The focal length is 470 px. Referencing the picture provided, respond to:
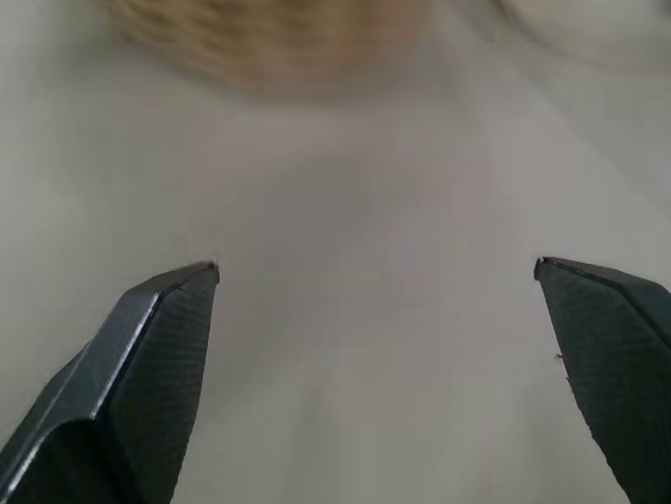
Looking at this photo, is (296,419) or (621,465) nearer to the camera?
(621,465)

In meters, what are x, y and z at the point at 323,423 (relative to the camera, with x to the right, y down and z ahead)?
(-0.003, 0.048, 0.130)

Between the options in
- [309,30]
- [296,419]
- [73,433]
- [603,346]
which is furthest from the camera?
[309,30]

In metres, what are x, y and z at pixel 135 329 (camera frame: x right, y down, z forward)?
(-0.028, 0.011, 0.066)

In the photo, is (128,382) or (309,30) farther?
(309,30)

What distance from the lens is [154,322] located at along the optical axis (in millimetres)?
69

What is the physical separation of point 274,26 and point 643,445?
0.174 metres

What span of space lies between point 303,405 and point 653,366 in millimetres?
89

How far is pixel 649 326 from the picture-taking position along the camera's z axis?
66 millimetres

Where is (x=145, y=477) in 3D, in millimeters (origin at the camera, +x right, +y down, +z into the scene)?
(-26, 31, 64)

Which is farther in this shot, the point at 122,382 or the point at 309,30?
the point at 309,30

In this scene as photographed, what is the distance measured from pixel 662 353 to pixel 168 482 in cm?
7.4

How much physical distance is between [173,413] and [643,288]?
7.7 centimetres

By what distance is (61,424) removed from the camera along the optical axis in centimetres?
5.4

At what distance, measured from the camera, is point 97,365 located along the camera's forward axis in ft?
0.200

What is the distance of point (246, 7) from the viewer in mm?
171

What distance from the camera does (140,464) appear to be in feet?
0.207

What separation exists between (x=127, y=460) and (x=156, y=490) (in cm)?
1.0

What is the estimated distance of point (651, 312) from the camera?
0.068 m

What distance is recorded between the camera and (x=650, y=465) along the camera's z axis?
0.066 metres

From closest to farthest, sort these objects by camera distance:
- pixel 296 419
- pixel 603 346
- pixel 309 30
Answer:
pixel 603 346
pixel 296 419
pixel 309 30

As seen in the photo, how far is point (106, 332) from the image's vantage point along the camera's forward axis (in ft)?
0.216

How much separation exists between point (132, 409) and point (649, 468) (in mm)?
73
